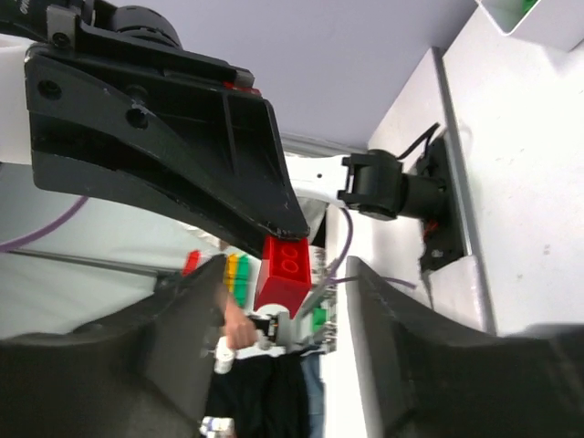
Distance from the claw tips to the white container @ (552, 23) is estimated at 14.1 inches.
